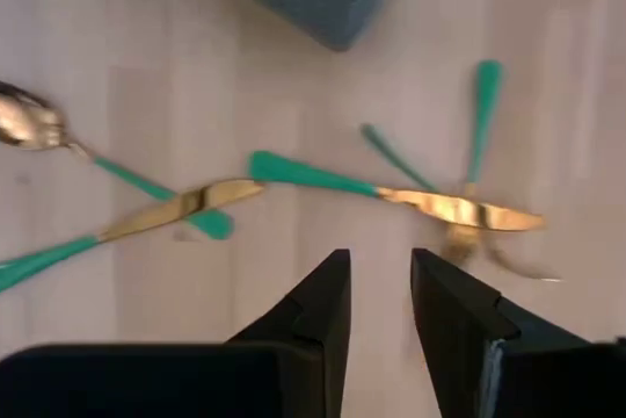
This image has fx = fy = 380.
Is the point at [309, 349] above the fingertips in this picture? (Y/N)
N
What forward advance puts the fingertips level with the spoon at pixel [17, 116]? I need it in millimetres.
approx. 176mm
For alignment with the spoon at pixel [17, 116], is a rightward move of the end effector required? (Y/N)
N
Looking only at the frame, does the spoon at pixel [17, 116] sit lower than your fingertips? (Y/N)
N
